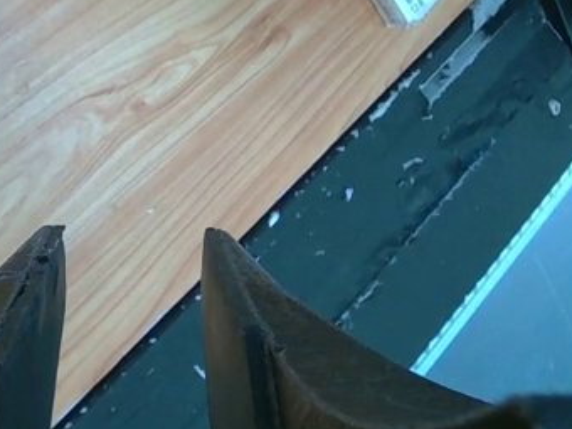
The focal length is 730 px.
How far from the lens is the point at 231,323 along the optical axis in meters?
0.101

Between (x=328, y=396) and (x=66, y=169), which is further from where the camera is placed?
(x=66, y=169)

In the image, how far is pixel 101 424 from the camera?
0.281 m

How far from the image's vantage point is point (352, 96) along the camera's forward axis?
13.53 inches

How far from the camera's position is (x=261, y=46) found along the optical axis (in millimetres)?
307

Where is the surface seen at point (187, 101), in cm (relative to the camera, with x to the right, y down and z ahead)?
(-4.0, -4.5, 28.7)

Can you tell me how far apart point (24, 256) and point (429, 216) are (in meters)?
0.285

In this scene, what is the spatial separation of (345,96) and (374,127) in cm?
2.2

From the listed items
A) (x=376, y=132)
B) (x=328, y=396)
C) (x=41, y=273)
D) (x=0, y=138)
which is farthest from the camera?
(x=376, y=132)

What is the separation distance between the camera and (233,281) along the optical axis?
0.112 meters

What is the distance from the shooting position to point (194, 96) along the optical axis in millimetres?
289

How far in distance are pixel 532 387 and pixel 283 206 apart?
0.214 metres

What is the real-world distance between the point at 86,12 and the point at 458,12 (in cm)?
20.5

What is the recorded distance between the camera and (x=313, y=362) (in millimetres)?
86

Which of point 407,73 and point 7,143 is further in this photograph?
point 407,73

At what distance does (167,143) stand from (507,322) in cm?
23.6

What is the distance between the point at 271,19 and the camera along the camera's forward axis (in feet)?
1.013

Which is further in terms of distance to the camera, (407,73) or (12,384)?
(407,73)

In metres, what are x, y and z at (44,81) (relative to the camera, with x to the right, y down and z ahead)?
(-0.086, -0.047, 0.247)

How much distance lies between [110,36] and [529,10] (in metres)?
0.251

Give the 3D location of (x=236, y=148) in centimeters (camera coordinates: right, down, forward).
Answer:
(-2.2, -2.8, 30.6)

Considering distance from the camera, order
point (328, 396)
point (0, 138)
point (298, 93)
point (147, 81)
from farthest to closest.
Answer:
point (298, 93)
point (147, 81)
point (0, 138)
point (328, 396)

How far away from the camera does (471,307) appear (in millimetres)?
411
